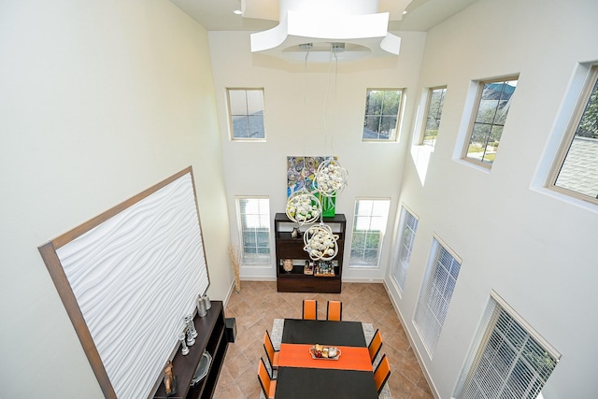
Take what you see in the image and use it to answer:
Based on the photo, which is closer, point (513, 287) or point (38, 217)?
point (38, 217)

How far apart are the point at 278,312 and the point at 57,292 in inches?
166

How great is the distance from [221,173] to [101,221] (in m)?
3.18

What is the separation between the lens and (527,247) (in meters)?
2.29

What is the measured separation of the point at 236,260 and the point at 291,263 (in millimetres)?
1319

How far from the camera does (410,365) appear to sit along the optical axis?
166 inches

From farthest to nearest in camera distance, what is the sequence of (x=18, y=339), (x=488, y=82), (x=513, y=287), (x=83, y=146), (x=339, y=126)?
1. (x=339, y=126)
2. (x=488, y=82)
3. (x=513, y=287)
4. (x=83, y=146)
5. (x=18, y=339)

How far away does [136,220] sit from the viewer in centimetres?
244

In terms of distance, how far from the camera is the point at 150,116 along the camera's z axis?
8.87 feet

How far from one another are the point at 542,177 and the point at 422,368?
3571 millimetres

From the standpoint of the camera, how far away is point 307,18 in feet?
4.07

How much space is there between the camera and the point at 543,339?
2.11 meters

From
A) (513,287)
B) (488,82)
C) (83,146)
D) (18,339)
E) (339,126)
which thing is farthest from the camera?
(339,126)

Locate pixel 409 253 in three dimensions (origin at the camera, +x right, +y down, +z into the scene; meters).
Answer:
(2.25, 1.10, 4.99)

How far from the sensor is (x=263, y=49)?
4.93ft

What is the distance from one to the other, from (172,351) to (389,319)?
409 centimetres

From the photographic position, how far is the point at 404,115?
4.81 m

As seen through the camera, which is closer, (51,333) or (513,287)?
(51,333)

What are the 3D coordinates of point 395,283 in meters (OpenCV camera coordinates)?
(2.18, 1.89, 5.53)

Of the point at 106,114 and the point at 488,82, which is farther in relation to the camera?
the point at 488,82

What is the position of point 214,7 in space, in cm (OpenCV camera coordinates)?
(-117, -267, 341)

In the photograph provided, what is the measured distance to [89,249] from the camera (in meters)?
1.90

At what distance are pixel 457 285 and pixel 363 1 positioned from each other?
348 cm
